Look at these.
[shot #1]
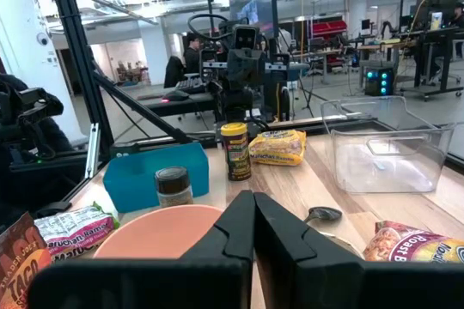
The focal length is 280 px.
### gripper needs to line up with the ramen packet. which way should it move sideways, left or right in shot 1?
right

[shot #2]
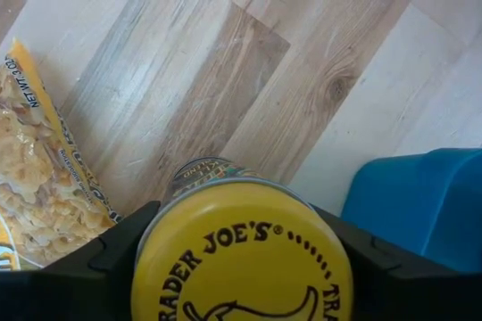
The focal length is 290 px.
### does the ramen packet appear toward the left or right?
left

